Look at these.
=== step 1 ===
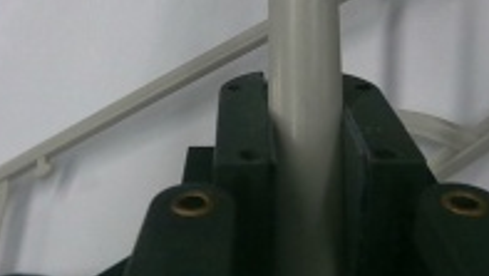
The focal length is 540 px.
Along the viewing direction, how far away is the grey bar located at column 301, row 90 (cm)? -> 9.4 cm
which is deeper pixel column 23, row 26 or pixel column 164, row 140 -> pixel column 23, row 26
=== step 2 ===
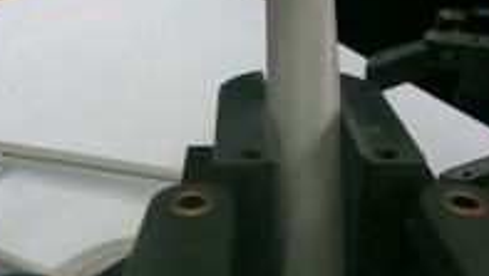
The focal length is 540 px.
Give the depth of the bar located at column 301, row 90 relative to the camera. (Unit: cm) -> 9.5 cm
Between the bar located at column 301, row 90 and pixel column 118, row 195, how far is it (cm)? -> 30.2 cm
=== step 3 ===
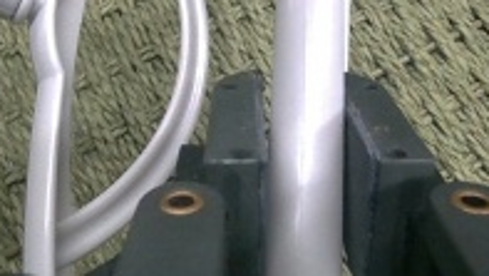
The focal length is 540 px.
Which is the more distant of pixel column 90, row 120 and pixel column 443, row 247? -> pixel column 90, row 120
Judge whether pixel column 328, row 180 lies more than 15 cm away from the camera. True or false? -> false
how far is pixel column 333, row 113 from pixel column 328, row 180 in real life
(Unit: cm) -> 1.2 cm
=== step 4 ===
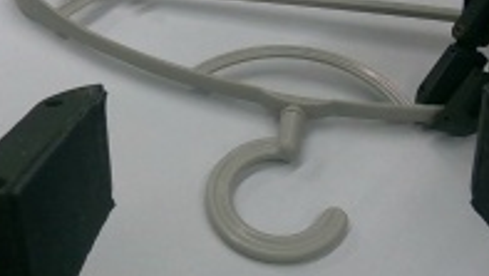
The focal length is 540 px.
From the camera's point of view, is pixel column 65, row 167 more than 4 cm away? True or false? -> true
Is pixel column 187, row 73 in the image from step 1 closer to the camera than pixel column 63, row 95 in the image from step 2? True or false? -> true
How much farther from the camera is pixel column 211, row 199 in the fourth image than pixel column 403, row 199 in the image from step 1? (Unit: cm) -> 16.6 cm
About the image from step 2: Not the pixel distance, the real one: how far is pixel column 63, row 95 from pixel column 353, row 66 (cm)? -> 30.2 cm
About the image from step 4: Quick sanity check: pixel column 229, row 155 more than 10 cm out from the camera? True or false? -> true
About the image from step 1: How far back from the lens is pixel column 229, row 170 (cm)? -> 7.9 cm
